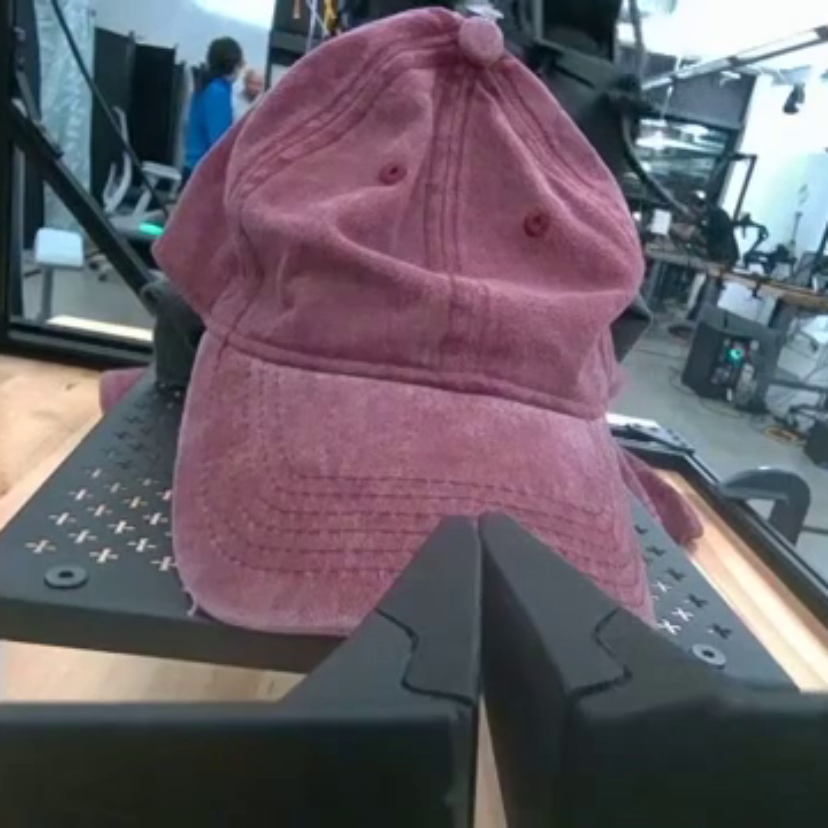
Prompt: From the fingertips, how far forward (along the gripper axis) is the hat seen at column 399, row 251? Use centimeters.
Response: 13.3 centimeters.

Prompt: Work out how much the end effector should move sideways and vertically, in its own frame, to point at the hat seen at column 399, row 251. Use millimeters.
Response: 12 millimeters to the left and 24 millimeters up.

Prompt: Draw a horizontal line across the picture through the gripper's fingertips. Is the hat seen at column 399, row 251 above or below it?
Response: Above.

